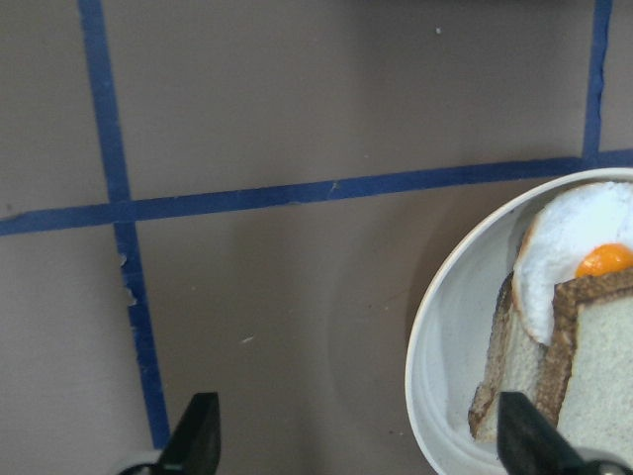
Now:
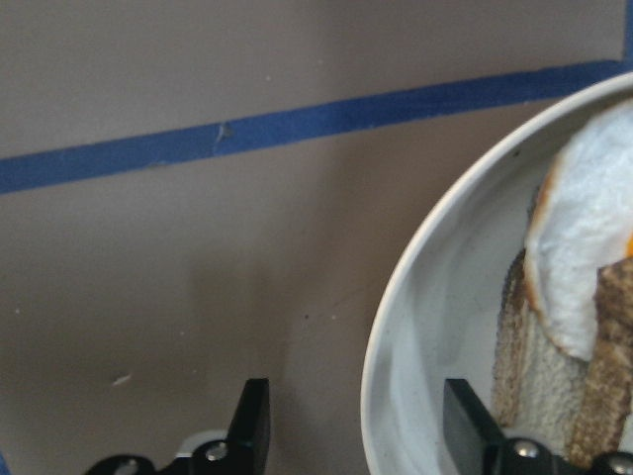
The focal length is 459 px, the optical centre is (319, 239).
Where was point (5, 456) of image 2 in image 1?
[164, 386]
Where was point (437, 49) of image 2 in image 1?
[467, 145]
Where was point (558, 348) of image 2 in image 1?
[530, 337]
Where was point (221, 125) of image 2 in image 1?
[334, 182]
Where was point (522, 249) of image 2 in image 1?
[511, 272]
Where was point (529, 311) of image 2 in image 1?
[513, 311]
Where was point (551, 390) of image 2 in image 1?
[524, 366]
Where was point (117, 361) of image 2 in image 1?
[247, 326]
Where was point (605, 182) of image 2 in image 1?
[564, 234]
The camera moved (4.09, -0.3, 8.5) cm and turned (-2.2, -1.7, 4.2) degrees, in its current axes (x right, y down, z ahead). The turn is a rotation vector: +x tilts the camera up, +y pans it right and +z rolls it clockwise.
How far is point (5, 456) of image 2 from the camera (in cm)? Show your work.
Match in image 1: (164, 386)
Lens distortion: small
Corrected for the turn = (164, 386) rotated by (2.2, 1.7, -4.2) degrees = (191, 376)
Parallax in x = 191 - 5 = 186 px
Pixels from centre = 191 - 319 = -128 px
Depth = (focal length · move right - pixels from centre · move ahead) / parallax = (459 · 4.09 - (-128) · 8.5) / 186 = (1877.31 - (-1088)) / 186 = 2965.31 / 186 = 15.9 cm
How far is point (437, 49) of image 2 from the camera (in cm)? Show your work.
Match in image 1: (467, 145)
Lens distortion: small
Corrected for the turn = (467, 145) rotated by (2.2, 1.7, -4.2) degrees = (476, 114)
Parallax in y = 114 - 49 = 65 px
Pixels from centre = 114 - 239 = -125 px
Depth = (focal length · move down - pixels from centre · move ahead) / parallax = (459 · (-0.3) - (-125) · 8.5) / 65 = (-137.7 - (-1062.5)) / 65 = 924.8 / 65 = 14.2 cm
